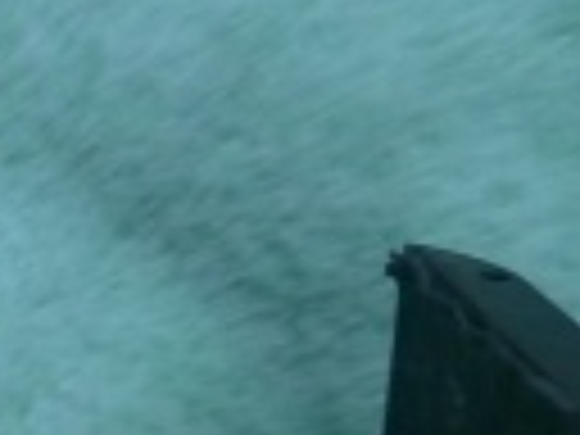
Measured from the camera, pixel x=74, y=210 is 14 cm away.
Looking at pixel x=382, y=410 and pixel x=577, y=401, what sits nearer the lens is pixel x=577, y=401.
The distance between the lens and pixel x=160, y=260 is 13 cm.
